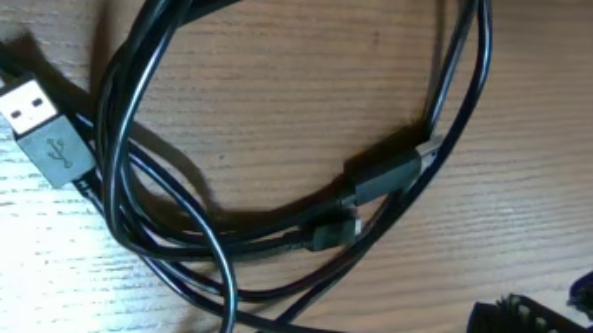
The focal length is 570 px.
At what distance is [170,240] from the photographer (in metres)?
0.183

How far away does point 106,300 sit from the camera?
0.186m

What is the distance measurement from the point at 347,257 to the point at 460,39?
0.092 meters

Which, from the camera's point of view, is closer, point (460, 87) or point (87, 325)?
point (87, 325)

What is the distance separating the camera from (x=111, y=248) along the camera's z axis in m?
0.178

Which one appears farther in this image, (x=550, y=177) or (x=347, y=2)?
(x=550, y=177)

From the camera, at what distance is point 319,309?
0.243m

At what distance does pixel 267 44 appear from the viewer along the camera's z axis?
174 mm

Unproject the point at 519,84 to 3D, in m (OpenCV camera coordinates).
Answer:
(0.090, -0.034, 0.242)

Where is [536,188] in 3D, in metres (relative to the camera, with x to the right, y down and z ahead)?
(0.110, 0.009, 0.281)

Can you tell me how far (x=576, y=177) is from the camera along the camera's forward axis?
29.4 cm

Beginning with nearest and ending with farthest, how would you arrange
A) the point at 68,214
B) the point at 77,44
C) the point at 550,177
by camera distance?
the point at 77,44 → the point at 68,214 → the point at 550,177

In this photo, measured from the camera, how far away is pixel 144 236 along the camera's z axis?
0.567ft

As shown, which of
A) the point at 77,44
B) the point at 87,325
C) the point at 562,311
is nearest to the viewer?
the point at 77,44

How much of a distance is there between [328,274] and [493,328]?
124 mm

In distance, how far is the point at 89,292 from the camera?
0.182 metres

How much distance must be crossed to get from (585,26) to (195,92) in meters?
0.172

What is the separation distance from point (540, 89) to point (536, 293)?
0.419 feet

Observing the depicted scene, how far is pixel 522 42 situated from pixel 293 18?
0.106m

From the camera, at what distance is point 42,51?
140 millimetres

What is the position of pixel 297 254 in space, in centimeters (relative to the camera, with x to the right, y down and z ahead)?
(-0.1, 3.3, 22.2)

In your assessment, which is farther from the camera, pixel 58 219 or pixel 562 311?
pixel 562 311

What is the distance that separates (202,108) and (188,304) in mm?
76
